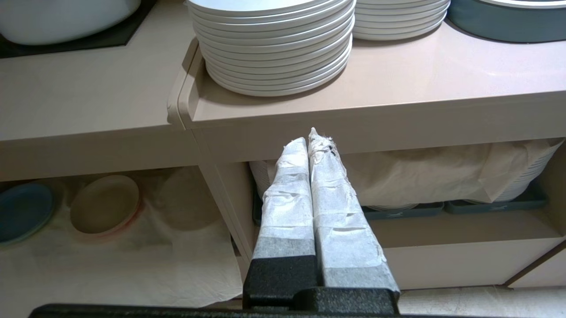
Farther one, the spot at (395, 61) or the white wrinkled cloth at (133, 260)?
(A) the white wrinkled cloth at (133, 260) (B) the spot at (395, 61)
A
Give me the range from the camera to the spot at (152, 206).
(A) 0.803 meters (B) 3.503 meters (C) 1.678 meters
A
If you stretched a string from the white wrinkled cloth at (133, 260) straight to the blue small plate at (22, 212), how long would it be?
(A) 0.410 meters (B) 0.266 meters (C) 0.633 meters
A
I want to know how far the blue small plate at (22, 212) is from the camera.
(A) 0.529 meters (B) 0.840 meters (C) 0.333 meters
B
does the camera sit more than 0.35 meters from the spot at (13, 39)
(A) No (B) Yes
B
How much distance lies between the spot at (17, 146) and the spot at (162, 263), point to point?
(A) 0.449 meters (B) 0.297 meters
A
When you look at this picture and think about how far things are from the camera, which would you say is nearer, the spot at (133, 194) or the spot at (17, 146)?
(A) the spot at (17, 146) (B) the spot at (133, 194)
A
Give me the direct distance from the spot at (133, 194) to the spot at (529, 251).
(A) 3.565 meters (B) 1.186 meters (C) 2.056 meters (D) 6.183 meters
B
